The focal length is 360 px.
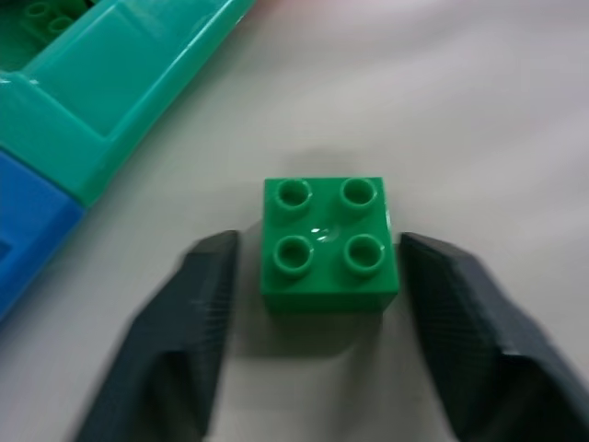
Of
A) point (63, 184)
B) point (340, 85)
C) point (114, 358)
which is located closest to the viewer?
point (114, 358)

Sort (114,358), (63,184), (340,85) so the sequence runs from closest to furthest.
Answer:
1. (114,358)
2. (63,184)
3. (340,85)

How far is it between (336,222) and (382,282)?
1.8 centimetres

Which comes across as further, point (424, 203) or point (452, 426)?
point (424, 203)

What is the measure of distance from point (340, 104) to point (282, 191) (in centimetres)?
5.1

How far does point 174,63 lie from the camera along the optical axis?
0.10 m

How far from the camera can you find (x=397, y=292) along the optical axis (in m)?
0.08

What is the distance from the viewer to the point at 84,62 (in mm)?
91

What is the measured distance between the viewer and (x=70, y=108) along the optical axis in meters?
0.09

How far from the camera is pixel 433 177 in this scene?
104mm

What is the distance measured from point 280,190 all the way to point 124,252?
0.05 m

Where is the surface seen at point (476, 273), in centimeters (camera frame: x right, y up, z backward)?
(3.9, -1.1, -7.7)

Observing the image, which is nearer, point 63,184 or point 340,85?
point 63,184

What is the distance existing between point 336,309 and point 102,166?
0.07 metres

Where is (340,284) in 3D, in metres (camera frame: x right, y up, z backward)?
(0.011, -0.014, -0.085)

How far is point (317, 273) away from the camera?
8.6 cm

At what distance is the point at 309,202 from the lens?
91 millimetres

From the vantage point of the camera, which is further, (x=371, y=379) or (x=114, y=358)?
(x=371, y=379)

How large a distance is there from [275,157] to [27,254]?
0.07 metres

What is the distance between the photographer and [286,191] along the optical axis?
0.311 ft

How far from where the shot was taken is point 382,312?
9.2 cm

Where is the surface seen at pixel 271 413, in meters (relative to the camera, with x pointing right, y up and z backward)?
(-0.005, -0.045, -0.084)
